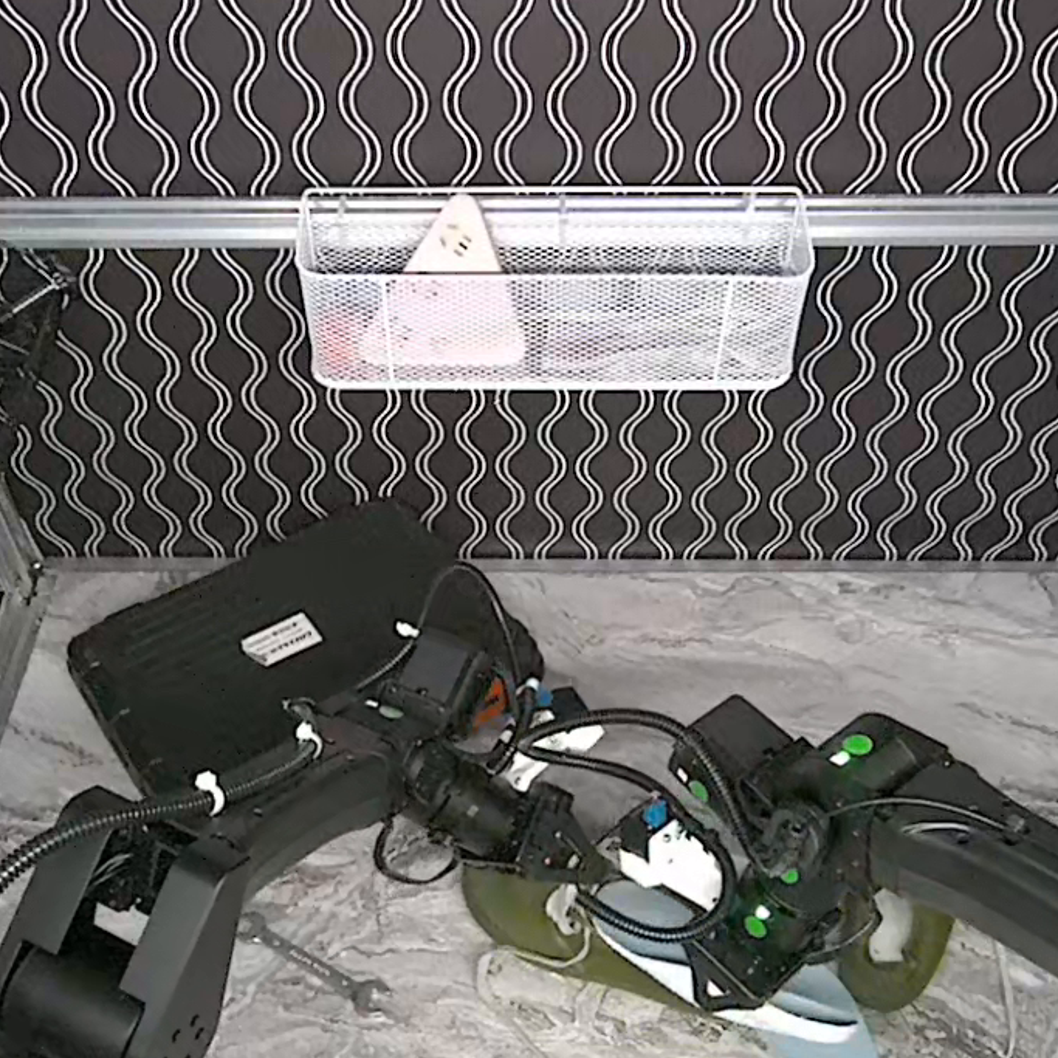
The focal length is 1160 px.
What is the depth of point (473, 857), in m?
0.837
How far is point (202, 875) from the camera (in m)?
0.515
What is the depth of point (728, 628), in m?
1.182
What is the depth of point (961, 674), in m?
1.157
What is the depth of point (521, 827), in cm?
81.7
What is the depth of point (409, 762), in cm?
71.5
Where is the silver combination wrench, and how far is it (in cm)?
(369, 992), 93.1 cm
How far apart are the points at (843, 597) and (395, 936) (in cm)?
59.0
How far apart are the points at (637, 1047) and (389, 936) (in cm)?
22.2
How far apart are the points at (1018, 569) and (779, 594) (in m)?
0.263
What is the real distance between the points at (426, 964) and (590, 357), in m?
0.509
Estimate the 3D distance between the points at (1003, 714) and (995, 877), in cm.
63.1
